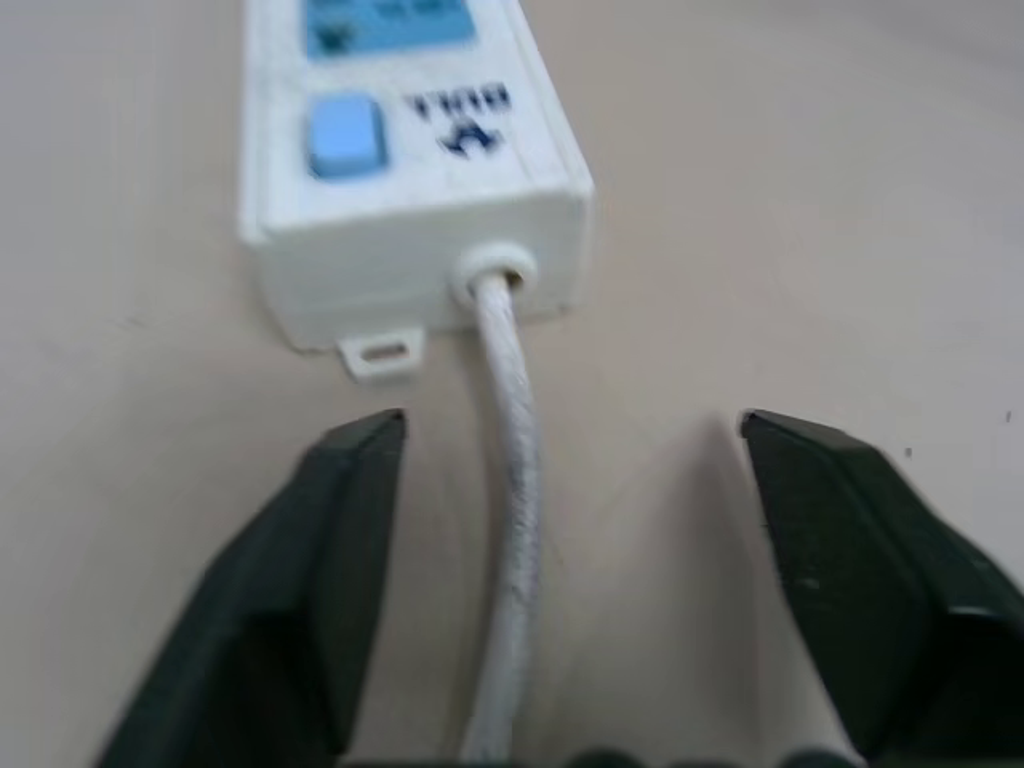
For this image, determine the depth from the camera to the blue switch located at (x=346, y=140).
The blue switch located at (x=346, y=140) sits about 10.5 cm away.
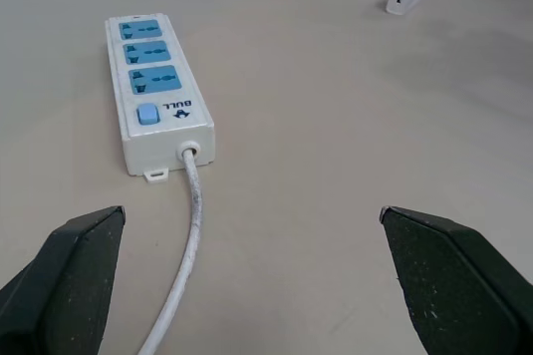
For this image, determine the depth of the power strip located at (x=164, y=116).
The power strip located at (x=164, y=116) sits about 23.4 cm away.
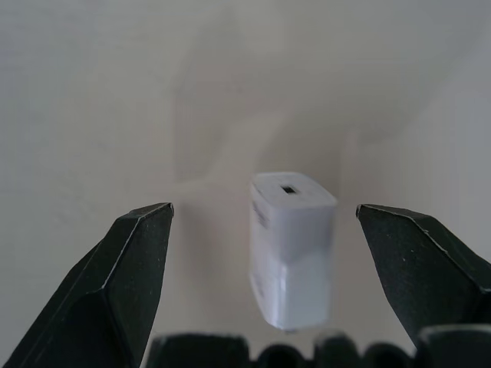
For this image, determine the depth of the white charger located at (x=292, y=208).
The white charger located at (x=292, y=208) sits about 9.1 cm away.
